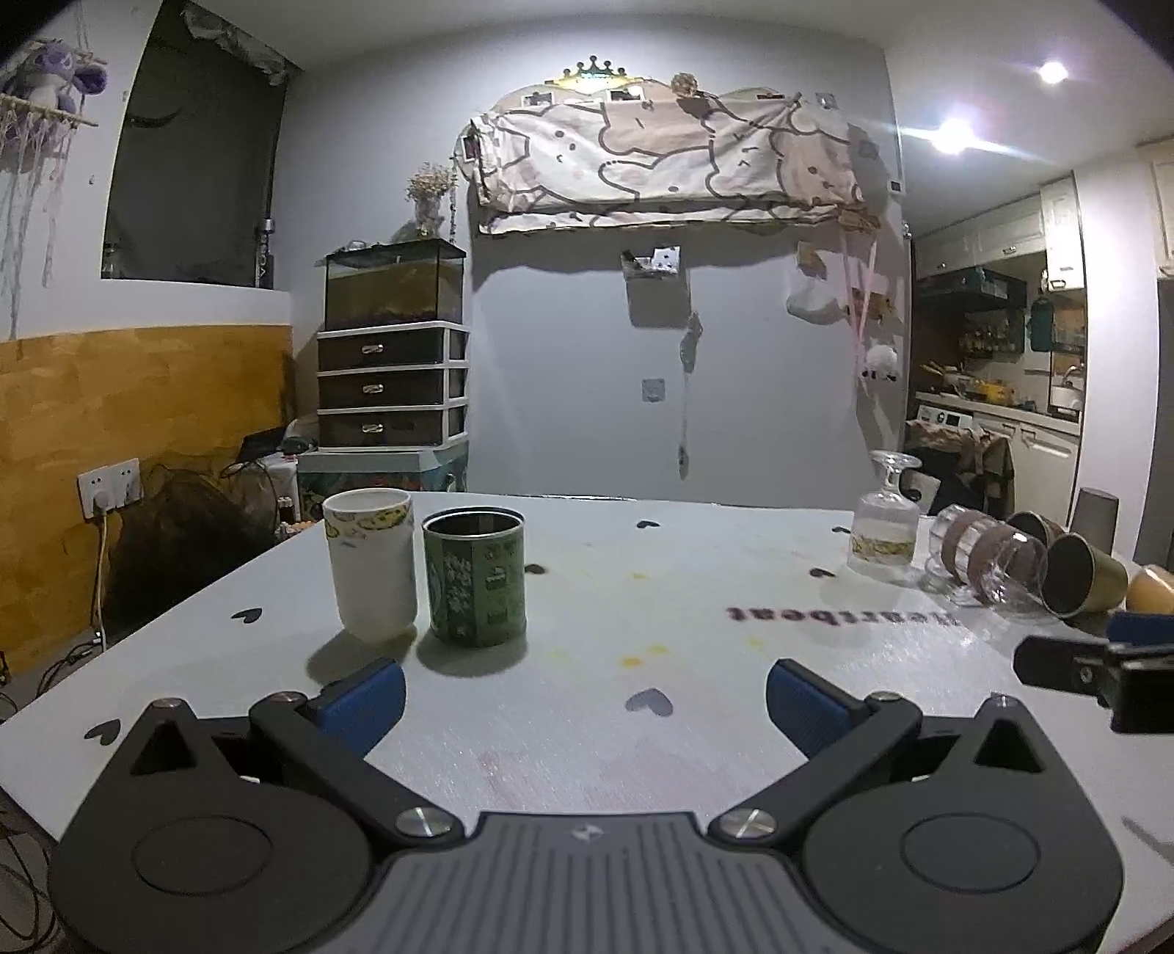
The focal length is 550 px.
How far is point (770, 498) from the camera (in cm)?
131.8
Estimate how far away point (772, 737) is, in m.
0.278
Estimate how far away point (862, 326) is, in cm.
114.2
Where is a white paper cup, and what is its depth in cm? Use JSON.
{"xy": [368, 525], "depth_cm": 33.4}
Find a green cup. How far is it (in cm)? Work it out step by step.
Location: (475, 561)
Edge pixels: (427, 578), (524, 576)
Size in pixels = √((524 − 427)² + (578 − 576)²) = 97 px
True size ≈ 6.7 cm
Depth = focal length × true size / size in pixels = 550 × 6.7 / 97 = 38.0 cm
